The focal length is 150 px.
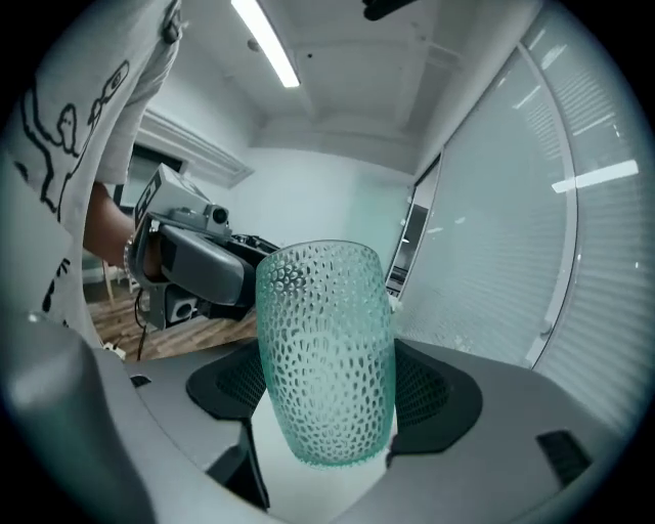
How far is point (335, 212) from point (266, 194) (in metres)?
1.260

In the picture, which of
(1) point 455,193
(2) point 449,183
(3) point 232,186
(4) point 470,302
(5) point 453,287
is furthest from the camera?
(3) point 232,186

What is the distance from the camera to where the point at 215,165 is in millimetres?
2082

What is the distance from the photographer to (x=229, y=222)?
8.696ft

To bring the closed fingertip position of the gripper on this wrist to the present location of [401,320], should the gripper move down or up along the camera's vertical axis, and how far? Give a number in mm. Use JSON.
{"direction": "down", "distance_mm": 366}

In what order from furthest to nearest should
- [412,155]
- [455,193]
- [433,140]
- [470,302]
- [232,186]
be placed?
1. [232,186]
2. [412,155]
3. [433,140]
4. [455,193]
5. [470,302]

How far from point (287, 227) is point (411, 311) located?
83.25 inches

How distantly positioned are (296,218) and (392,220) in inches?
57.10

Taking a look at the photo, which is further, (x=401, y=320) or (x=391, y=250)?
(x=391, y=250)

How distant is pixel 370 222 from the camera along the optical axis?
6.973 ft

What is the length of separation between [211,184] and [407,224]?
331.1cm

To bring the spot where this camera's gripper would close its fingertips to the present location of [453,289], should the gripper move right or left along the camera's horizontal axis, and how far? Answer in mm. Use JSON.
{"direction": "right", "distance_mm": 566}

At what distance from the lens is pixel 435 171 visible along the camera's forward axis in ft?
4.579

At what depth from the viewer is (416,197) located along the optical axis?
1.981 meters

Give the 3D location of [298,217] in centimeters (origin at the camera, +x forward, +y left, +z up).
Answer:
(235.0, 47.4, 71.5)

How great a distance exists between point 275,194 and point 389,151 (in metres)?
1.953

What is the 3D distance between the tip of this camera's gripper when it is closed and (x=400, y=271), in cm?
240.6

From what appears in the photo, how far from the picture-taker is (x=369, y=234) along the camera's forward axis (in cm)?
214.5

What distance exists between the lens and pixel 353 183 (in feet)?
6.991

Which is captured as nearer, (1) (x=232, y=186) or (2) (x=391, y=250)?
(2) (x=391, y=250)

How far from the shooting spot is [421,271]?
99.6 cm

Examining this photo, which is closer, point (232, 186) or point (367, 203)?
point (367, 203)

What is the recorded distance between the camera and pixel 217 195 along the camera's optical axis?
2.394 meters

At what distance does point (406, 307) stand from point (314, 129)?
9.847 feet

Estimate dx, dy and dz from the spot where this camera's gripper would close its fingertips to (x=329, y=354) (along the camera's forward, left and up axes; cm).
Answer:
(-5.1, -0.7, 1.7)

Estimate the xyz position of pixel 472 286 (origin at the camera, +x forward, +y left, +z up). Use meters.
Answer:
(0.460, -0.549, -0.088)

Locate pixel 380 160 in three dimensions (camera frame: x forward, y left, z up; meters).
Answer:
(2.026, -0.783, 1.559)
